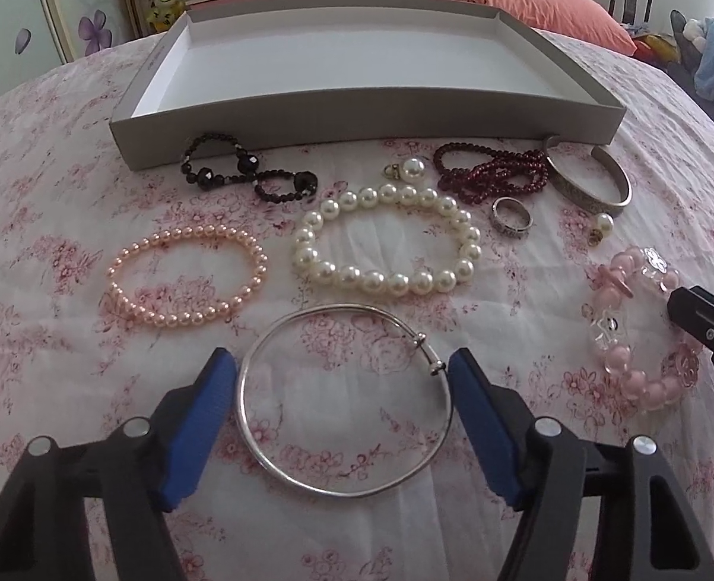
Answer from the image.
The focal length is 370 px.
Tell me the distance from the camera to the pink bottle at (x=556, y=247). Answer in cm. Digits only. Not in frame
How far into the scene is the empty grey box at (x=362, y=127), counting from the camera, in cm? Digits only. 17.6
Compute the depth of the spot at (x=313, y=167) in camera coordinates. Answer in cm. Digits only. 17.3
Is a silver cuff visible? Yep
